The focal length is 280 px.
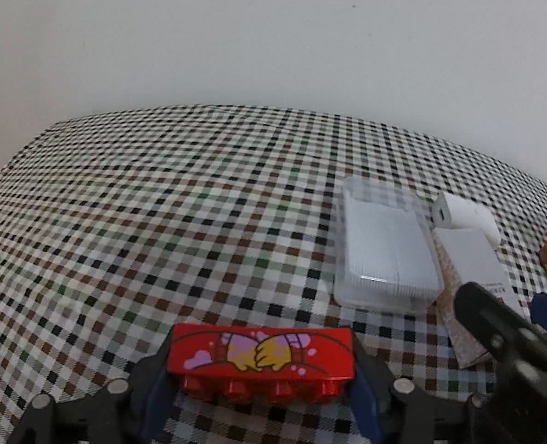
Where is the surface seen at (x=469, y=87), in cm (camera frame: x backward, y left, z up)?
(-29.2, -27.4, 19.8)

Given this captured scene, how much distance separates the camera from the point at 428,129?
1.145ft

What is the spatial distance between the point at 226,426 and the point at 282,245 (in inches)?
4.63

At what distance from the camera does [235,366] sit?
86mm

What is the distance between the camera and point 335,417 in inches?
4.26

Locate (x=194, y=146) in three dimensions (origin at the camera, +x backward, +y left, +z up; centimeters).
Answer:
(-28.5, 8.3, 8.2)

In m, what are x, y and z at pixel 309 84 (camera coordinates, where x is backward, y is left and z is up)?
(-0.345, -0.050, 0.185)

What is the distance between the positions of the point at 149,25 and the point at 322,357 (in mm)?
440

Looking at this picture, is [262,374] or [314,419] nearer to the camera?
[262,374]

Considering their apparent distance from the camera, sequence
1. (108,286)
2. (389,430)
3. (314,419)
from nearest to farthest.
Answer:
(389,430), (314,419), (108,286)

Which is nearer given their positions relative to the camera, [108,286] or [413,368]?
[413,368]

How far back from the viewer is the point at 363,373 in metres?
0.08

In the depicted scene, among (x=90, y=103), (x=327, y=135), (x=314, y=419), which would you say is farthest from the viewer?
(x=90, y=103)

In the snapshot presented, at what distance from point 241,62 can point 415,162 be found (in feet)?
0.83

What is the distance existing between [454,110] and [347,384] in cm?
39.7

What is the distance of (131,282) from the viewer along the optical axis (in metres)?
0.16

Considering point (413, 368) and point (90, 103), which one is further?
point (90, 103)

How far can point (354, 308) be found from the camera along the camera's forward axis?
0.15 meters

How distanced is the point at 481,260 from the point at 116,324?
230 millimetres

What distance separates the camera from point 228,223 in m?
0.20

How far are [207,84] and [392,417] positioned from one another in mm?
414

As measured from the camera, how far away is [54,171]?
265mm

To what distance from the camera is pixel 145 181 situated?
0.24 m
